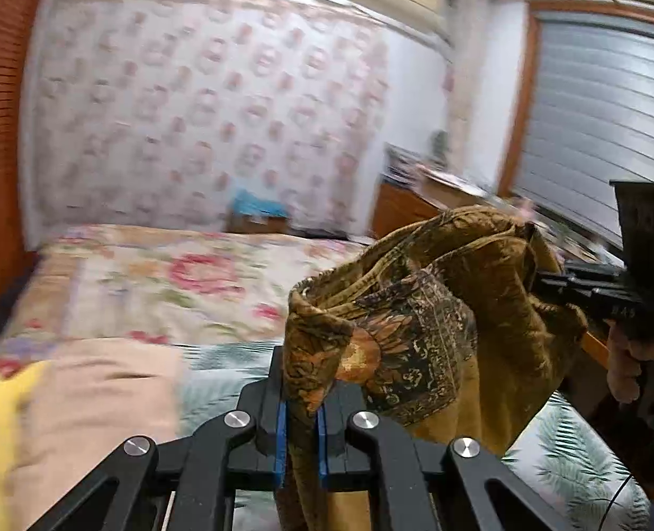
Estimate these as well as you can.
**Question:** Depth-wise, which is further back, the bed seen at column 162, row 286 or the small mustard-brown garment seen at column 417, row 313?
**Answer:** the bed

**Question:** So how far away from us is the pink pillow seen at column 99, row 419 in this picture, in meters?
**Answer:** 0.20 m

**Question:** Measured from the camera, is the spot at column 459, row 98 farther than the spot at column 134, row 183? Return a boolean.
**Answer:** true

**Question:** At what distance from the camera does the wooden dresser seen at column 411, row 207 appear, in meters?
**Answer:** 1.99 m

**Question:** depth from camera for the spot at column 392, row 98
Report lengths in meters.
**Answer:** 2.00 m

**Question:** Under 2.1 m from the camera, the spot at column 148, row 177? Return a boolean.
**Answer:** true

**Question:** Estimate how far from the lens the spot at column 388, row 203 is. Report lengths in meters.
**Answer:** 2.20 m

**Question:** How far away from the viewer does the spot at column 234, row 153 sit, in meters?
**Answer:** 1.77 m

